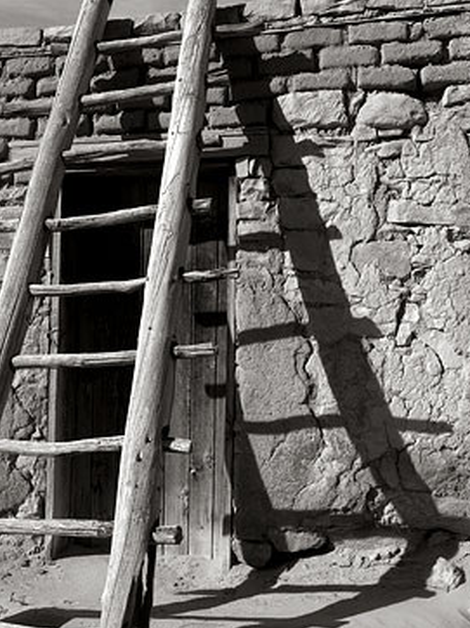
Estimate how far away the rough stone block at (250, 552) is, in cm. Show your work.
Opposite edges: (232, 551), (272, 551)
Actual size ~ 16.0 cm
Size in the image = 272 - 232 = 40 px
Focal length ~ 900 px
Distance from the camera = focal length * actual size / size in the image = 900 * 16.0 / 40 = 360.0 cm
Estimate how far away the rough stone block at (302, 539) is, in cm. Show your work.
Opposite edges: (268, 538), (329, 544)
Actual size ~ 23.6 cm
Size in the image = sqrt((329 - 268)**2 + (544 - 538)**2) = 61 px
Distance from the camera = focal length * actual size / size in the image = 900 * 23.6 / 61 = 348.2 cm
